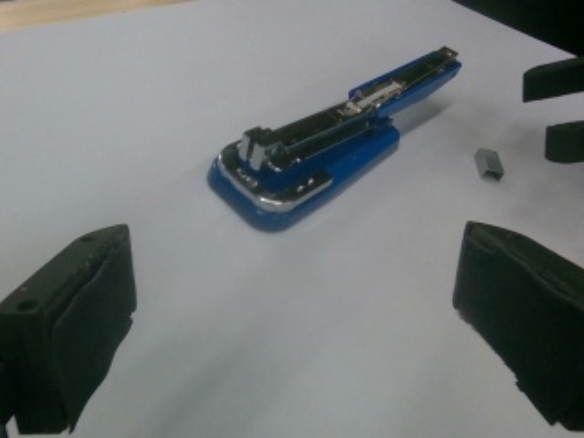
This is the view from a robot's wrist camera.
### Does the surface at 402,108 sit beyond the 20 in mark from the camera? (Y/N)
N

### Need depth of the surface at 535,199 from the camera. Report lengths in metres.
I'd estimate 0.279 m.

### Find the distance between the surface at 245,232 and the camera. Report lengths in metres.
About 0.203 m.

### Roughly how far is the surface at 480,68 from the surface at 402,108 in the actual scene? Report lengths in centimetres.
17.8 cm or so.

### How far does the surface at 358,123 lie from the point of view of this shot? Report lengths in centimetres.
I'd say 24.9 cm.

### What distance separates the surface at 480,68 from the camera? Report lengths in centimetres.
Somewhere near 40.3 cm.

